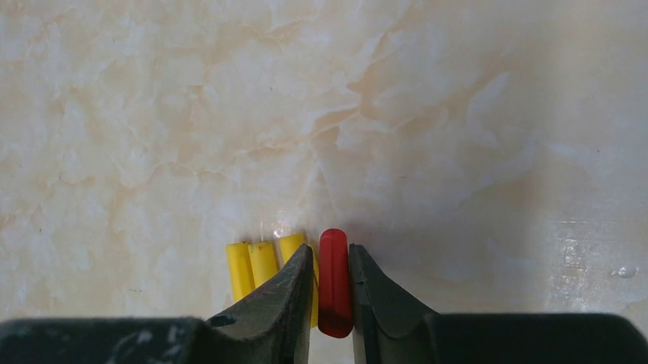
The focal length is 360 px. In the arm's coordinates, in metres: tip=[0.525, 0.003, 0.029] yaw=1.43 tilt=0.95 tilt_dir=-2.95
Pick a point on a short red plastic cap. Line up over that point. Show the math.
Short red plastic cap: at (334, 282)
Where the gripper would land: (334, 251)
Offset right in the image ~ 0.008 m
Offset up in the image ~ -0.009 m
Image right, in the arm's axes = (cos(yaw), sin(yaw)) = (cos(1.43), sin(1.43)) = (0.140, 0.990)
Image up, in the arm's axes = (-sin(yaw), cos(yaw)) = (-0.990, 0.140)
Move = offset right * image right + offset up * image up = 0.008 * (0.140, 0.990) + (-0.009) * (-0.990, 0.140) = (0.010, 0.007) m
Target = tip + move = (0.525, 0.003) + (0.010, 0.007) = (0.535, 0.010) m
Distance to move = sqrt(0.010**2 + 0.007**2) = 0.012 m
Lined up already (within 0.02 m)? 0.012 < 0.02, so yes
